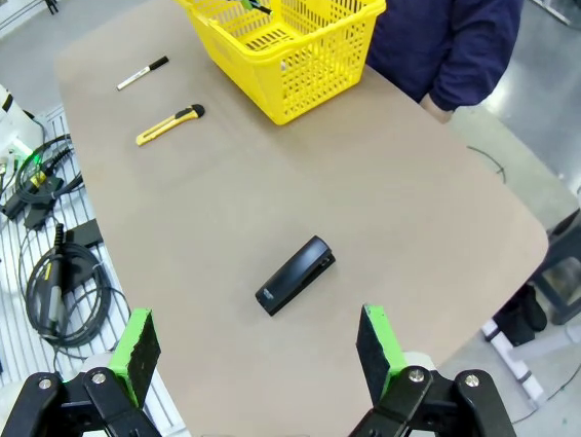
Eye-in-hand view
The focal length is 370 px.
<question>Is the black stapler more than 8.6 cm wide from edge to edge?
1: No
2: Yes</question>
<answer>1: No</answer>
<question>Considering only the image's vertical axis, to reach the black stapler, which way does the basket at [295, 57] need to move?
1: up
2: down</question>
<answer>2: down</answer>
